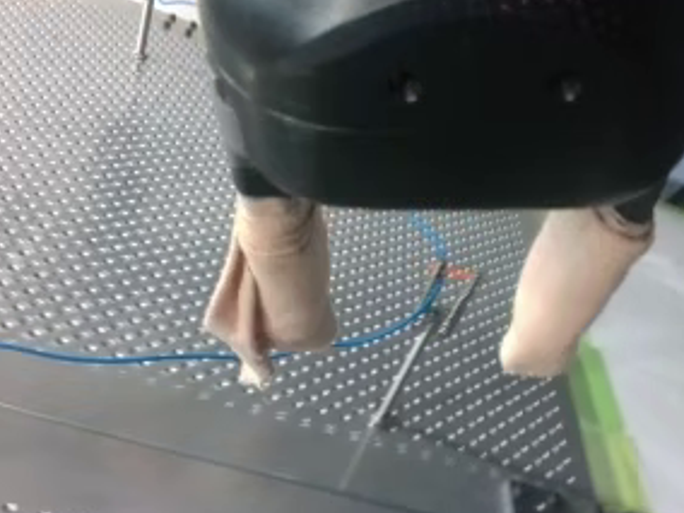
Depth ordering question: the red-tipped clip at (451, 282) in front of the slim post at (410, 357) relative to the camera? Answer yes or no.
no
Tell me whether the spot at (109, 27) is closer to the camera than the spot at (369, 357). Answer yes or no.
no
the depth at the spot at (285, 511)?
50.0cm.
